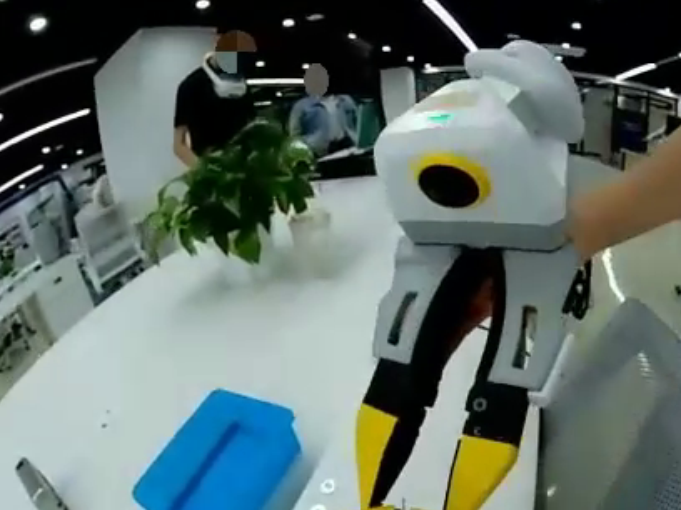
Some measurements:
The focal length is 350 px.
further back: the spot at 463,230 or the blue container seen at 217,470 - The blue container seen at 217,470.
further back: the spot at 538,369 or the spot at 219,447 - The spot at 219,447.
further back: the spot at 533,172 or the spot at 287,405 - The spot at 287,405.
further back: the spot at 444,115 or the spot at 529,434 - The spot at 529,434.
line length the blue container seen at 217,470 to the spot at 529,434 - 13.6 inches.
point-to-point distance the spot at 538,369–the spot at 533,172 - 2.8 inches.
